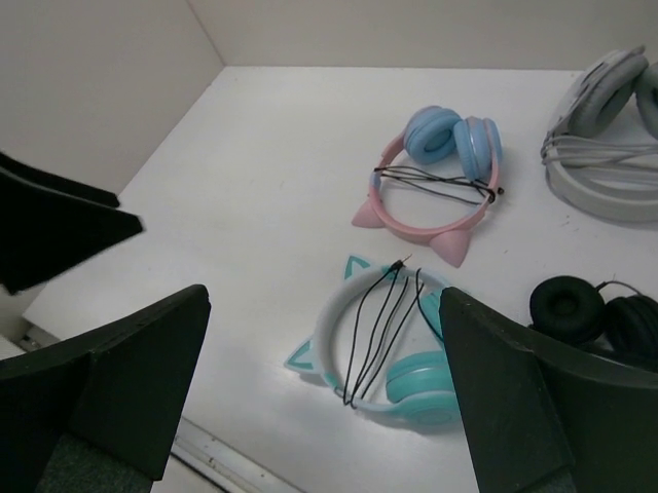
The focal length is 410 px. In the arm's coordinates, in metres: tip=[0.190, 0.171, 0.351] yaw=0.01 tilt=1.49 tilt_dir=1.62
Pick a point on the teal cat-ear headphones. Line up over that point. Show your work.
Teal cat-ear headphones: at (422, 395)
Where the gripper would land: (447, 440)
Error right in the picture ~ -0.010 m
Error up in the picture ~ 0.028 m
Picture right, in the arm's axes = (cos(yaw), sin(yaw)) = (cos(0.01), sin(0.01)) = (1.000, 0.010)
Picture up, in the arm's axes = (-sin(yaw), cos(yaw)) = (-0.010, 1.000)
Move = error right * picture right + error up * picture up = -0.010 * (1.000, 0.010) + 0.028 * (-0.010, 1.000) = (-0.010, 0.028) m
Target = tip + move = (0.190, 0.171) + (-0.010, 0.028) = (0.180, 0.199) m
Distance to move = sqrt((-0.010)**2 + 0.028**2) = 0.030 m
Lined up before moving (within 0.02 m)? 0.030 >= 0.02, so no
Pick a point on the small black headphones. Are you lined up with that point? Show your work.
Small black headphones: at (570, 312)
Where the gripper would land: (447, 440)
Error right in the picture ~ 0.140 m
Error up in the picture ~ 0.105 m
Picture right, in the arm's axes = (cos(yaw), sin(yaw)) = (cos(0.01), sin(0.01)) = (1.000, 0.010)
Picture up, in the arm's axes = (-sin(yaw), cos(yaw)) = (-0.010, 1.000)
Move = error right * picture right + error up * picture up = 0.140 * (1.000, 0.010) + 0.105 * (-0.010, 1.000) = (0.139, 0.106) m
Target = tip + move = (0.190, 0.171) + (0.139, 0.106) = (0.329, 0.277) m
Distance to move = sqrt(0.139**2 + 0.106**2) = 0.175 m
Lined up (within 0.02 m)? 0.175 >= 0.02, so no
